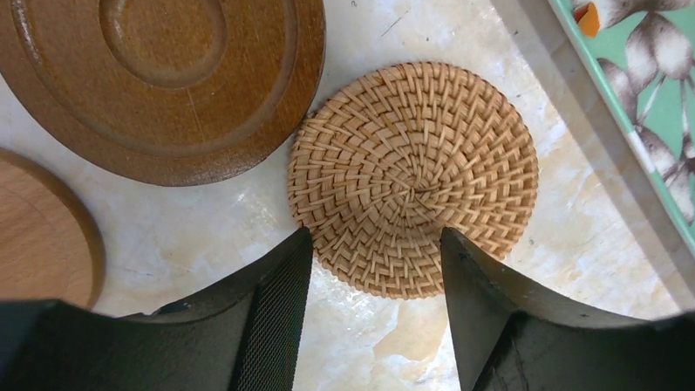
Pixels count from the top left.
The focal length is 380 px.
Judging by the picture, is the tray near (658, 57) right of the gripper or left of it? Right.
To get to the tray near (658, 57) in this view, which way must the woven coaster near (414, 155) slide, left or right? Right.
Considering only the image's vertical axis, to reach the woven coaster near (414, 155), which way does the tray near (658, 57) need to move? Down.
